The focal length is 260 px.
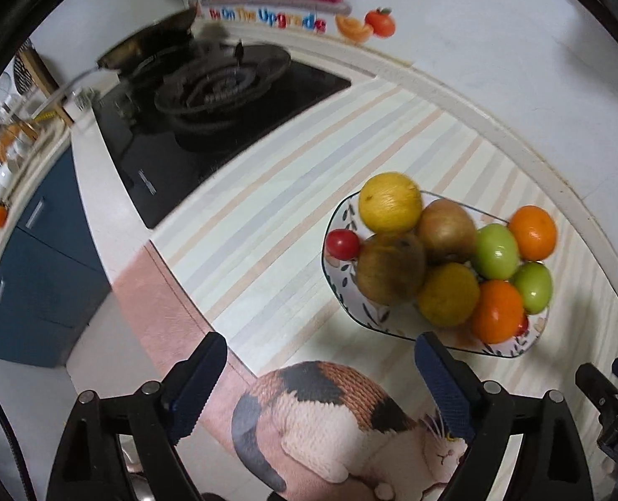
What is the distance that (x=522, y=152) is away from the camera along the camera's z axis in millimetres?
278

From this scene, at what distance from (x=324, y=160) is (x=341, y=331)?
209 mm

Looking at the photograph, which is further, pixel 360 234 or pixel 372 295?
pixel 360 234

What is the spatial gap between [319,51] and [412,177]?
0.379 m

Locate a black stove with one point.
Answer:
[209,103]

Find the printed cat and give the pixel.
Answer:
[339,416]

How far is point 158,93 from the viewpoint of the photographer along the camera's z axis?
0.339 metres

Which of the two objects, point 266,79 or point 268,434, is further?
point 266,79

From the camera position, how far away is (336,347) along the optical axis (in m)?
0.231

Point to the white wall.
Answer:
(505, 83)

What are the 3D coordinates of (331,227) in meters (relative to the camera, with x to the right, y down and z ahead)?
(0.022, -0.022, 0.247)

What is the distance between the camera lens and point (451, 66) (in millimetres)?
280

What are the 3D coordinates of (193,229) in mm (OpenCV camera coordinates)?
(-140, -27, 289)

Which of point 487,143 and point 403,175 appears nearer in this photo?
point 403,175

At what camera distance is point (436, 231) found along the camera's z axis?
0.203 meters

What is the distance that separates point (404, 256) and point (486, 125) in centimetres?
32.3

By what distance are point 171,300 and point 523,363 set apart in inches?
16.62

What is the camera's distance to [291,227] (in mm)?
281

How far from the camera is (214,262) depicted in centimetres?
27.1

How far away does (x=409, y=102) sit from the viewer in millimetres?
358

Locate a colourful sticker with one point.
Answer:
(275,3)
